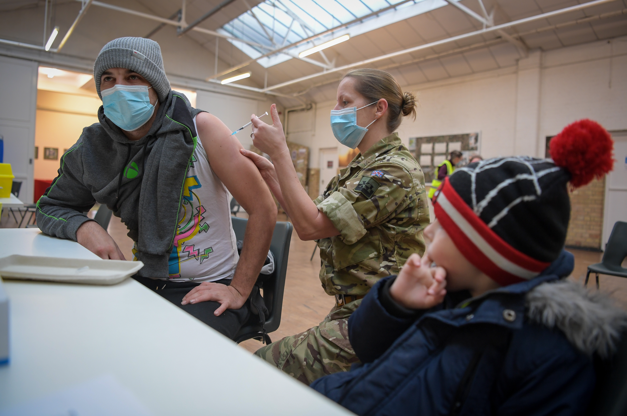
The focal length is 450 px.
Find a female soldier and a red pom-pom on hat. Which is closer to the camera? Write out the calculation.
Female soldier: at (348, 212), depth ≈ 112.3 cm
Red pom-pom on hat: at (583, 151), depth ≈ 69.6 cm
Depths: 69.6 < 112.3
Closer: red pom-pom on hat
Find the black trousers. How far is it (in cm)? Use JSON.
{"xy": [200, 308], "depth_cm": 111.9}
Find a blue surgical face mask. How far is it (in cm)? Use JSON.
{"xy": [127, 106], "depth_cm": 123.1}
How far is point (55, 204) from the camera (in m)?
1.338
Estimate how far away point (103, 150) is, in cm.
129.8
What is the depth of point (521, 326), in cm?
65.8
